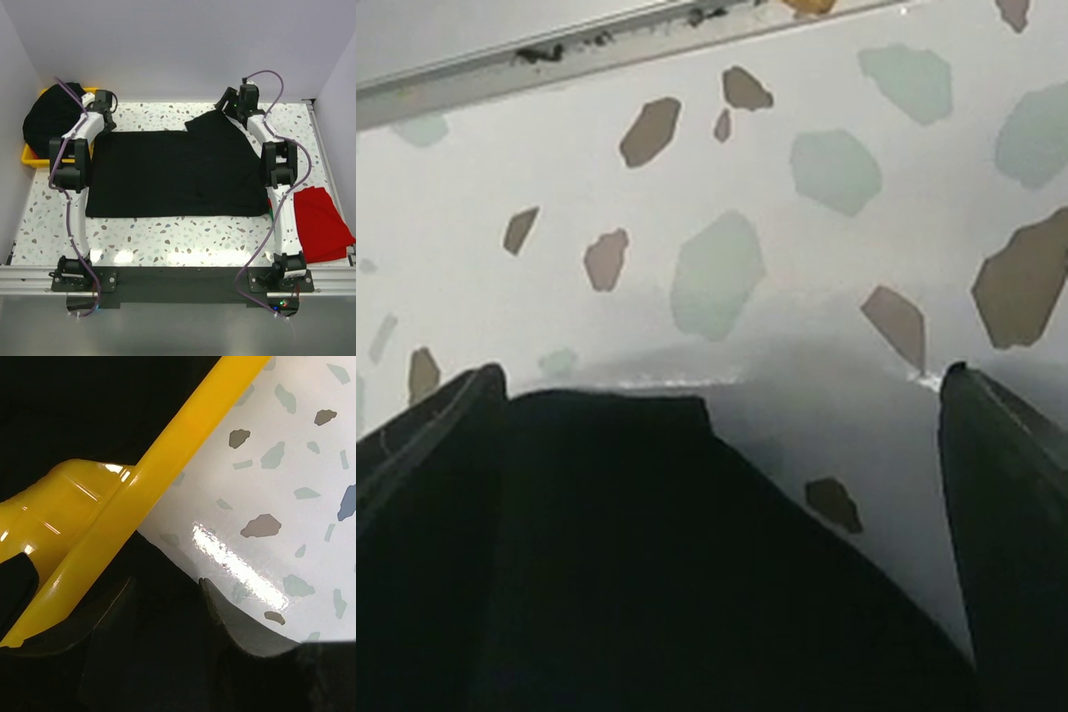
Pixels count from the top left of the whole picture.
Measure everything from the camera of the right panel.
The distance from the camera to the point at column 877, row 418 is 16.0 cm.
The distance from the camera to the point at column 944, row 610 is 15.6 cm.
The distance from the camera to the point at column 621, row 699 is 17.2 cm.
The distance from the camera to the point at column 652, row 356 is 18.2 cm.
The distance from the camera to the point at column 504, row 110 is 19.9 cm.
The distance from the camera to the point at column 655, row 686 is 17.0 cm.
